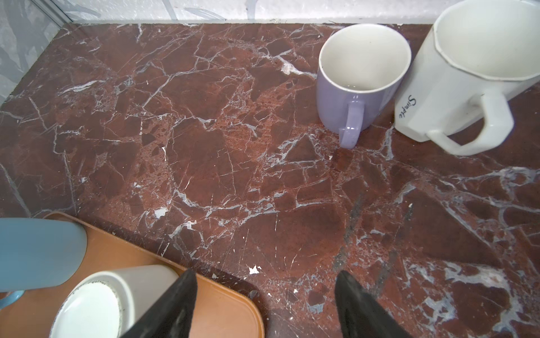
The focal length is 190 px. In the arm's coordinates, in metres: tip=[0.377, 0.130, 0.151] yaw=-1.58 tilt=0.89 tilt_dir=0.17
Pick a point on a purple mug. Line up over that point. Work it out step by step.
Purple mug: pixel (362, 84)
Spot straight below the gripper: (286, 266)
Offset right in the picture ≈ 0.118 m
Offset up in the picture ≈ 0.214 m
Picture right, in the arm's axes = (cos(yaw), sin(yaw)) = (cos(-1.58), sin(-1.58)) = (-0.009, -1.000)
Picture up, in the arm's axes = (-sin(yaw), cos(yaw)) = (1.000, -0.009)
Move = offset right × picture right + offset up × picture up = 0.118 × (-0.009, -1.000) + 0.214 × (1.000, -0.009) = (0.213, -0.120) m
Target = tip + move = (0.377, 0.130) + (0.213, -0.120) = (0.590, 0.010) m
Length of the move = √(0.213² + (-0.120)²) = 0.244 m
Lined up before the move (within 0.02 m)? 0.244 ≥ 0.02, so no
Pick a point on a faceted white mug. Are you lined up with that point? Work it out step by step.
Faceted white mug: pixel (456, 79)
Spot straight below the gripper: (286, 266)
Offset right in the picture ≈ 0.149 m
Offset up in the picture ≈ 0.129 m
Picture right, in the arm's axes = (cos(yaw), sin(yaw)) = (cos(-1.58), sin(-1.58)) = (-0.009, -1.000)
Picture up, in the arm's axes = (-sin(yaw), cos(yaw)) = (1.000, -0.009)
Move = offset right × picture right + offset up × picture up = 0.149 × (-0.009, -1.000) + 0.129 × (1.000, -0.009) = (0.128, -0.150) m
Target = tip + move = (0.377, 0.130) + (0.128, -0.150) = (0.505, -0.020) m
Length of the move = √(0.128² + (-0.150)²) = 0.197 m
Lined up (within 0.02 m)? 0.197 ≥ 0.02, so no
